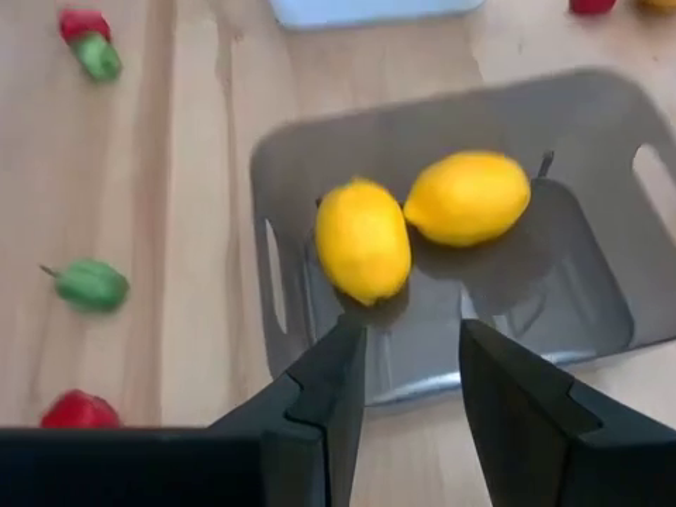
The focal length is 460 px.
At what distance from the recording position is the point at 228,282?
0.284 meters

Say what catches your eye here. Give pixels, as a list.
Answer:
- clear bin (597,268)

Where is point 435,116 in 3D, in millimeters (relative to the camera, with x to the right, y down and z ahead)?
(51, -72, 233)

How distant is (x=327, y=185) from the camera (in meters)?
0.266

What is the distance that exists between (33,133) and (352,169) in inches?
10.57

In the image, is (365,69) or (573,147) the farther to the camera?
(365,69)

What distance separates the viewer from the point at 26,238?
319 mm

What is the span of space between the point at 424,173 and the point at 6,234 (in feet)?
0.926

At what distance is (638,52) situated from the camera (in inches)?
12.91

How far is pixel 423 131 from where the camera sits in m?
0.241

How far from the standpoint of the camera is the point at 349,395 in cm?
7.4

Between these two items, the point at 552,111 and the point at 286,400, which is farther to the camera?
the point at 552,111

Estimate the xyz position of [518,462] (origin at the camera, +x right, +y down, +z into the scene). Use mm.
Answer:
(29, 34, 71)

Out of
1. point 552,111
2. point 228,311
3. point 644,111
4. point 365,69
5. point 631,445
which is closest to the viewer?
point 631,445

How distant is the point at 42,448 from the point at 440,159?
0.248 meters

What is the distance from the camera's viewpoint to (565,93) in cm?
22.5

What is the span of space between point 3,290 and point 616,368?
0.367m

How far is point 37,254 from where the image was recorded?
12.28 inches
